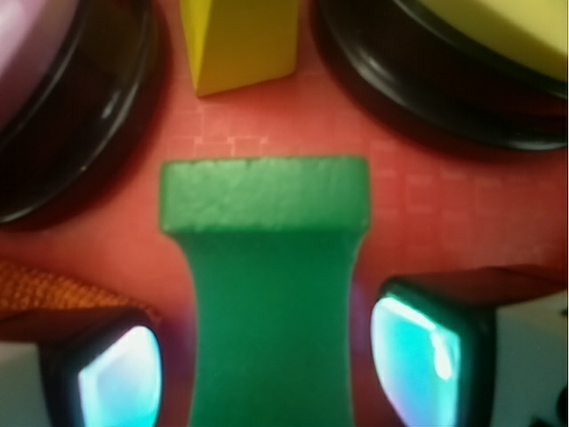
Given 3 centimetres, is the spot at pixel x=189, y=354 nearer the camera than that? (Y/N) N.
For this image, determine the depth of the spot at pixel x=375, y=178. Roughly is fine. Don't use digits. Seven centimetres.
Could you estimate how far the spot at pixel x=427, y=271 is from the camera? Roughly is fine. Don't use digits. Seven centimetres.
